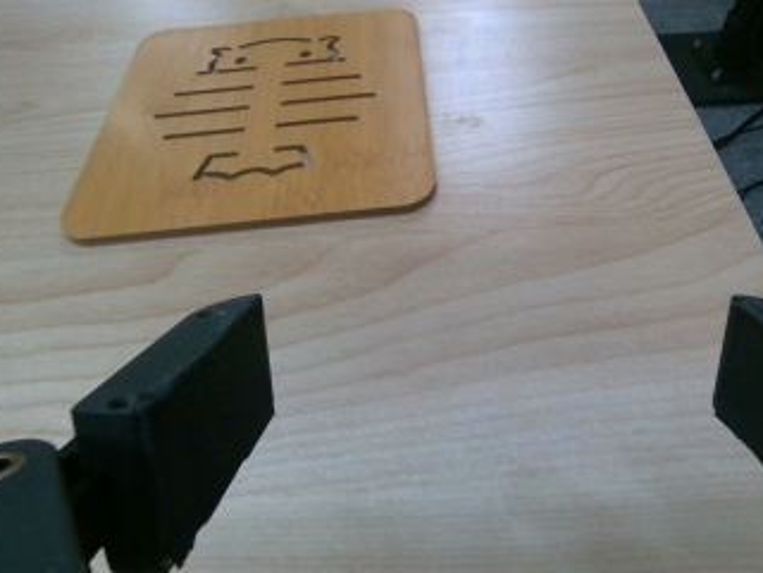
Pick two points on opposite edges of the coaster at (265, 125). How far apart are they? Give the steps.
True span ≈ 13.9 cm
Opposite edges: (98, 137), (425, 107)
Span in pixels = √((425 - 98)² + (137 - 107)²) = 328 px
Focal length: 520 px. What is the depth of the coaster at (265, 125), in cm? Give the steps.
Distance from the camera = focal length · true span / span in pixels = 520 · 13.9 / 328 = 22.0 cm
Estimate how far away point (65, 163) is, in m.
0.214
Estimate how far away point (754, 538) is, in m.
0.125
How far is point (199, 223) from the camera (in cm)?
18.6
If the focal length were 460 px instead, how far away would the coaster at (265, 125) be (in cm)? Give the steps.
Distance from the camera = focal length · true span / span in pixels = 460 · 13.9 / 328 = 19.5 cm
